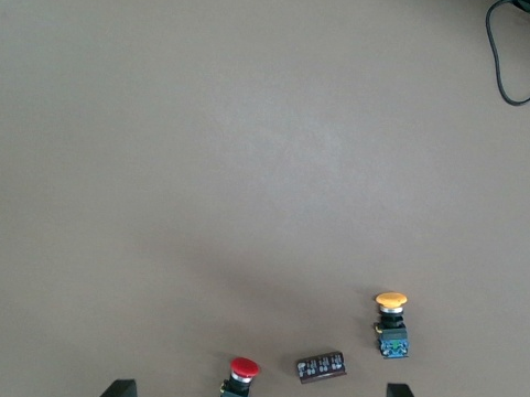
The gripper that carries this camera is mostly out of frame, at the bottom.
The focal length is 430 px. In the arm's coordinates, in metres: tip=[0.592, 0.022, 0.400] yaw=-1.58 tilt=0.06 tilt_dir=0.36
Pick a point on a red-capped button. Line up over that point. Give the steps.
Red-capped button: pixel (245, 368)
Where the gripper would land: (289, 265)
Offset right in the picture ≈ -0.059 m
Offset up in the picture ≈ -0.133 m
Picture right, in the arm's axes = (cos(yaw), sin(yaw)) = (cos(-1.58), sin(-1.58)) = (-0.009, -1.000)
Picture up, in the arm's axes = (-sin(yaw), cos(yaw)) = (1.000, -0.009)
Move = offset right * picture right + offset up * picture up = -0.059 * (-0.009, -1.000) + (-0.133) * (1.000, -0.009) = (-0.132, 0.060) m
Goal = tip + move = (0.592, 0.022) + (-0.132, 0.060) = (0.460, 0.082) m
Length of the move = sqrt((-0.132)^2 + 0.060^2) = 0.145 m
Lined up already (within 0.02 m)? 0.145 >= 0.02, so no
